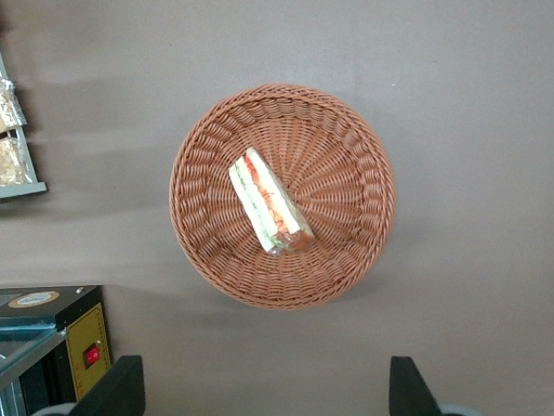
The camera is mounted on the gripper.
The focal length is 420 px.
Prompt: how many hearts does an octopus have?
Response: An octopus has three hearts.

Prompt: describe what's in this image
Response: A wrapped sandwich sits in a round woven basket on a plain grey surface, with a black and yellow machine at the lower left, a rack of packaged items at the left edge and dark gripper fingers at the bottom.

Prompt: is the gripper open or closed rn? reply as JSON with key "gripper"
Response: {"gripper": "open"}

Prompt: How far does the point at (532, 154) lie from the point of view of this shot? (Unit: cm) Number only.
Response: 55.9

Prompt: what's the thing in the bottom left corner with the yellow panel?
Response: black and yellow machine with a red switch

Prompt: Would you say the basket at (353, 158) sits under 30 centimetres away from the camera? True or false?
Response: false

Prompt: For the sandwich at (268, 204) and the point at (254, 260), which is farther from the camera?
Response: point at (254, 260)

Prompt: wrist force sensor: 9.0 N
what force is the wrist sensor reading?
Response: 9.0 N

